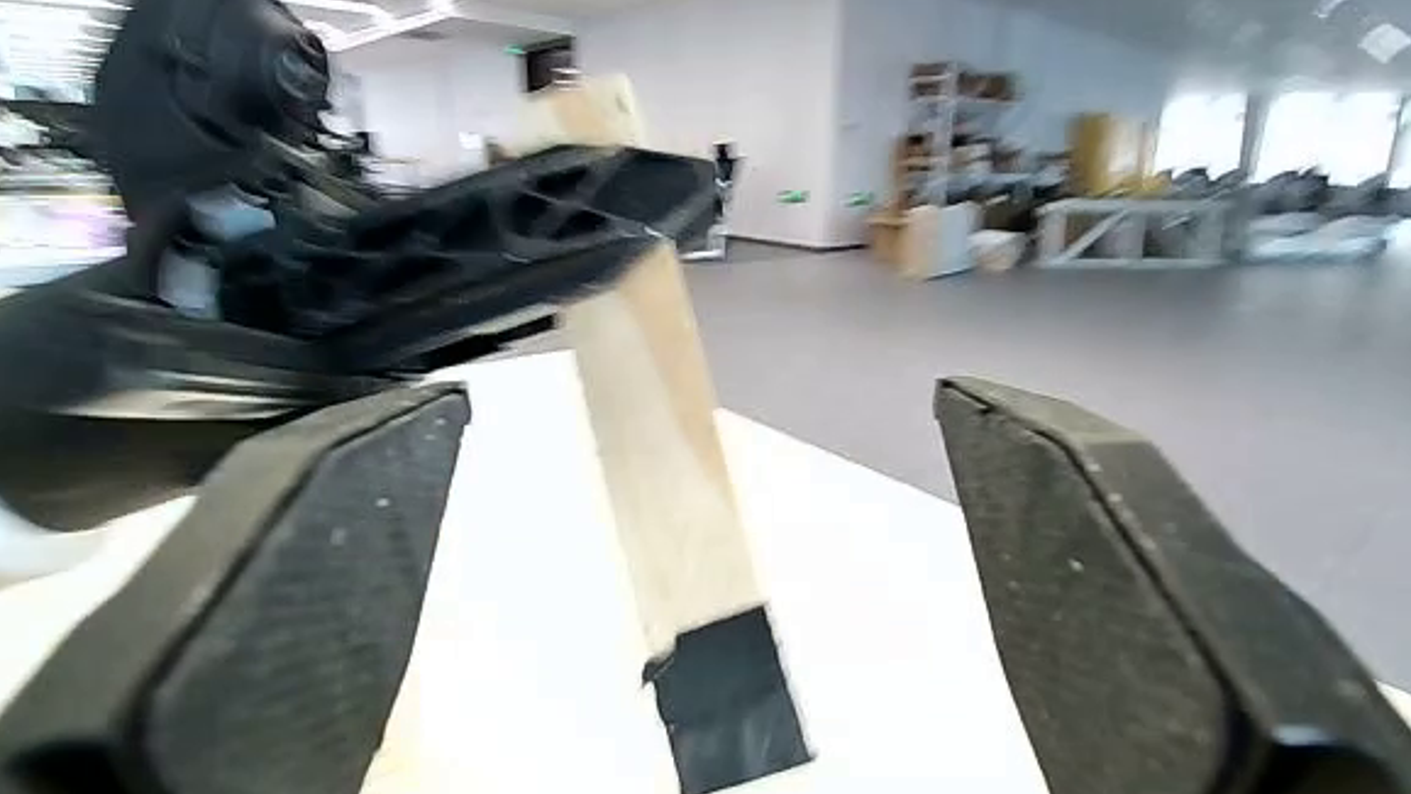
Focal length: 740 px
Q1. is the black end cap @ (723,702) over 1 cm wide
True or false?
A1. true

Q2. Depth of the black end cap @ (723,702) from the viewer, in centimeters? Tell me briefly.
A2. Roughly 15 cm.

